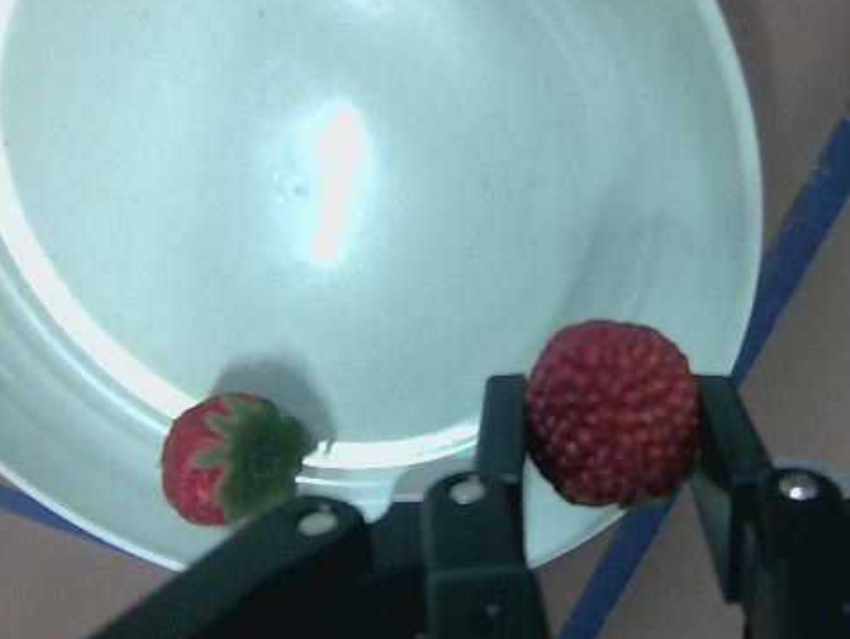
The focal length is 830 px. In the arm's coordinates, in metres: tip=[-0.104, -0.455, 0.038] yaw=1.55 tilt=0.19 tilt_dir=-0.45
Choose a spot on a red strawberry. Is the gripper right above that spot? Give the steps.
Red strawberry: at (614, 410)
Going straight down, the gripper lands at: (616, 337)
Gap right in the picture ≈ 0.001 m
Gap up in the picture ≈ 0.022 m (measured in the arm's xy plane; from this camera angle, the point appears below the landing spot)
Picture right, in the arm's axes = (cos(yaw), sin(yaw)) = (cos(1.55), sin(1.55)) = (0.021, 1.000)
Picture up, in the arm's axes = (-sin(yaw), cos(yaw)) = (-1.000, 0.021)
Move = gap right * picture right + gap up * picture up = 0.001 * (0.021, 1.000) + 0.022 * (-1.000, 0.021) = (-0.022, 0.001) m
Goal = tip + move = (-0.104, -0.455) + (-0.022, 0.001) = (-0.126, -0.454) m
Length of the move = sqrt((-0.022)^2 + 0.001^2) = 0.022 m
Lined up (within 0.02 m)? 0.022 >= 0.02, so no
